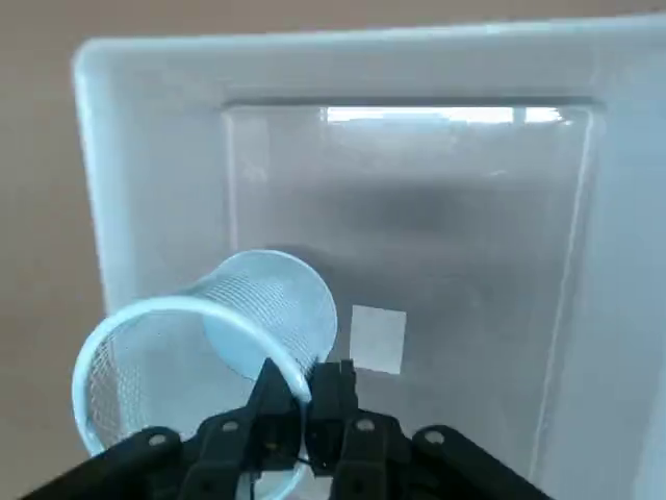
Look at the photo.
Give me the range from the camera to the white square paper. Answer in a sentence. The estimated depth of the white square paper from the camera is 27 centimeters.
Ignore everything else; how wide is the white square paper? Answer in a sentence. The width of the white square paper is 3 centimeters.
